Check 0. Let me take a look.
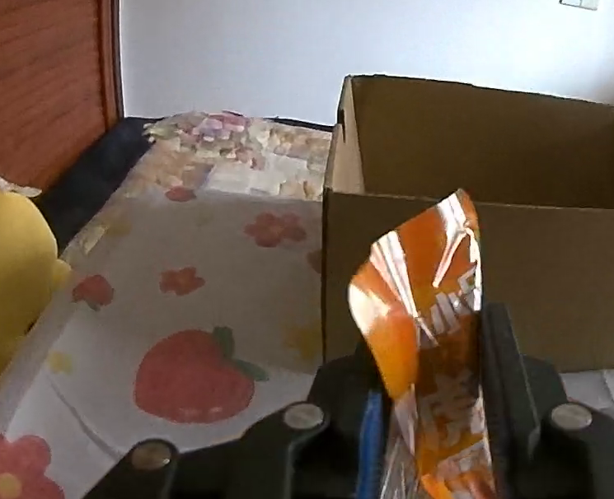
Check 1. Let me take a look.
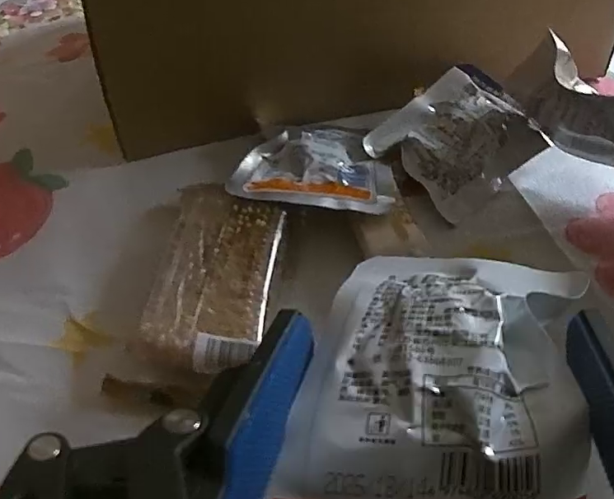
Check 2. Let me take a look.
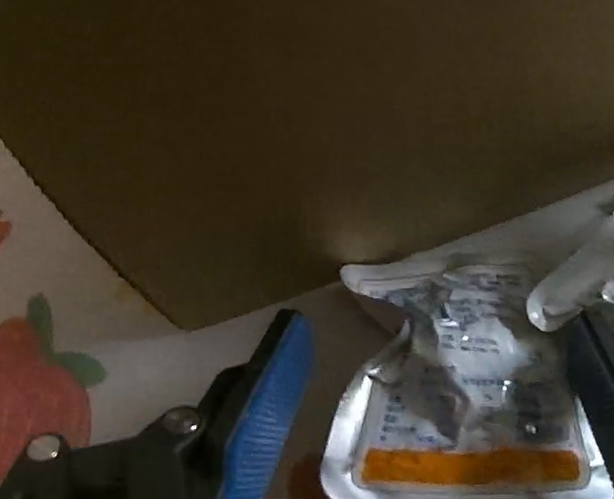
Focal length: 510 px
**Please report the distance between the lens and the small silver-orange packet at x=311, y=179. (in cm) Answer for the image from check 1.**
20.6

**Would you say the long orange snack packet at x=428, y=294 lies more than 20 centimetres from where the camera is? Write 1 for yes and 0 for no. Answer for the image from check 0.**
0

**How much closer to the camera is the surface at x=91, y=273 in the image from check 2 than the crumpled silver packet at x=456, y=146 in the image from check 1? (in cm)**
2.9

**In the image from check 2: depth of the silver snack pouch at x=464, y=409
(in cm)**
10.8

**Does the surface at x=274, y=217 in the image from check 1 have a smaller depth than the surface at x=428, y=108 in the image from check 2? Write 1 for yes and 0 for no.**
0

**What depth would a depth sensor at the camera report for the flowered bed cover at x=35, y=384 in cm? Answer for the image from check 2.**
16.7

